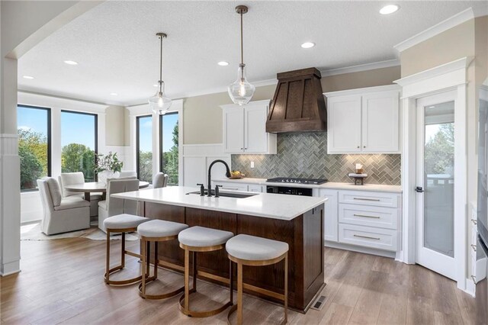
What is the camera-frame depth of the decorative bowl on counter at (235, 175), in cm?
528.1
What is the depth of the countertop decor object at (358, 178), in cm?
419.9
